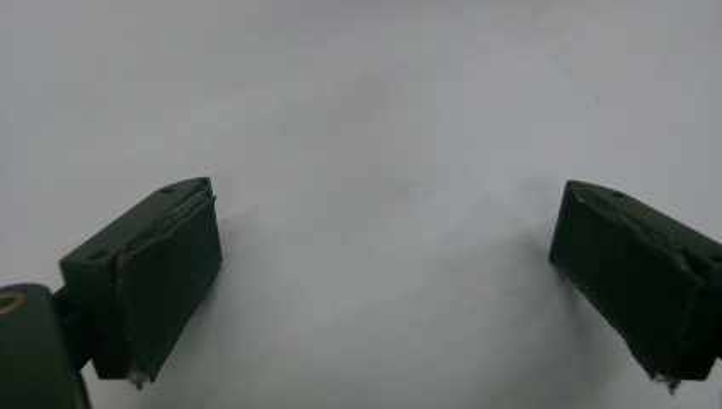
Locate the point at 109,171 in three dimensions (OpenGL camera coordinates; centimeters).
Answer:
(-7.6, 1.0, -11.1)

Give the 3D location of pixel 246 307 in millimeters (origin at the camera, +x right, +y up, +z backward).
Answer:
(-30, -27, -95)

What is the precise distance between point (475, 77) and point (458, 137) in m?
0.026

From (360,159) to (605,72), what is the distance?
9.5 cm

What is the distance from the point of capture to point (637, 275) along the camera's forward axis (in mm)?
67

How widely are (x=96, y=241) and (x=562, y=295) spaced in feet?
0.349

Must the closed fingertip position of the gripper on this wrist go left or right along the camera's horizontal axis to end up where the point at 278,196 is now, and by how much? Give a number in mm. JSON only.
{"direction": "left", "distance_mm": 34}

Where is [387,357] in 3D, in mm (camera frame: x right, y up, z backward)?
(7, -38, -91)

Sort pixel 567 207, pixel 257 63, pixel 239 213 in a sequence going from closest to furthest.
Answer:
1. pixel 567 207
2. pixel 239 213
3. pixel 257 63

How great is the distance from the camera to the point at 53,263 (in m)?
0.100

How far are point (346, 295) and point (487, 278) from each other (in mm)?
38

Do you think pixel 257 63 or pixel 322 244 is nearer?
pixel 322 244

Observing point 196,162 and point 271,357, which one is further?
point 196,162

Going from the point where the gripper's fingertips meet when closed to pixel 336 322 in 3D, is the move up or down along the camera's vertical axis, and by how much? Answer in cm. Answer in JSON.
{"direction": "down", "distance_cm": 2.8}

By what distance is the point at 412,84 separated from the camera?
0.125 m

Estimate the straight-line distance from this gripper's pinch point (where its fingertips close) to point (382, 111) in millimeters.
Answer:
33

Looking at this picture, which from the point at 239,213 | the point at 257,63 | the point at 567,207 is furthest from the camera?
the point at 257,63

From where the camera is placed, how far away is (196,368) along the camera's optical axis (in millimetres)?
89

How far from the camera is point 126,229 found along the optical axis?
0.065 meters

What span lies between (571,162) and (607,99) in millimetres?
32

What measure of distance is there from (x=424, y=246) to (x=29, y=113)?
0.433 feet

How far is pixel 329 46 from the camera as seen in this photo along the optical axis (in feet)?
0.430

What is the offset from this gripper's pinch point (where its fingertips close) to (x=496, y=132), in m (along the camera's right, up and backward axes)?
(0.033, 0.025, -0.006)

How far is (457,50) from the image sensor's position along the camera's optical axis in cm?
13.2

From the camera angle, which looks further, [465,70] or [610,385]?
[465,70]

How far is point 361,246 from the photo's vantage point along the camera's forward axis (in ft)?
0.334

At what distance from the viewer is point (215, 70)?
4.96 inches
